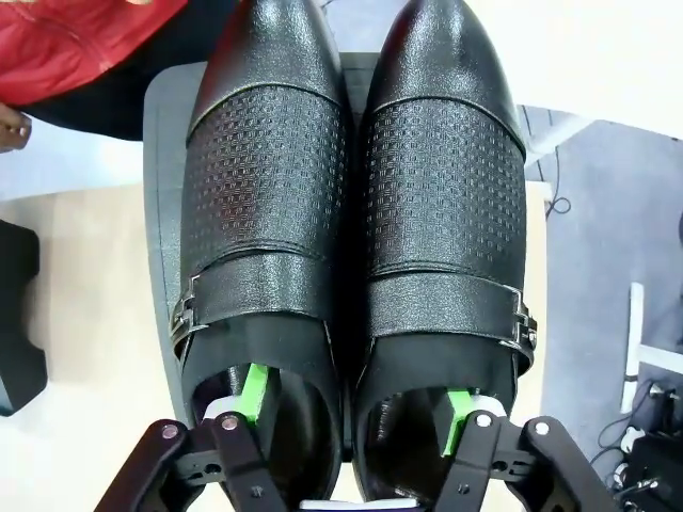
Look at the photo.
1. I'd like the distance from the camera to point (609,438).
111 centimetres
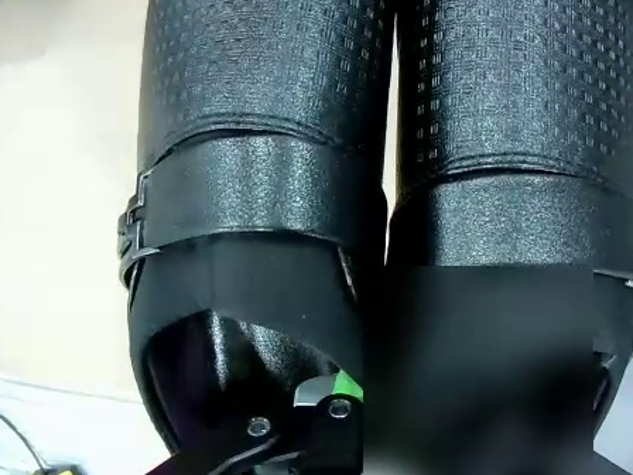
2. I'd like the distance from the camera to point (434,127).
12 centimetres
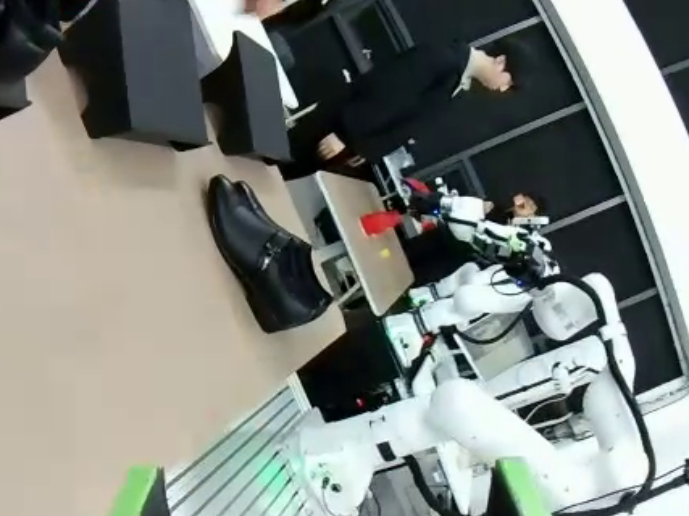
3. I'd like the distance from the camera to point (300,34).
536 centimetres
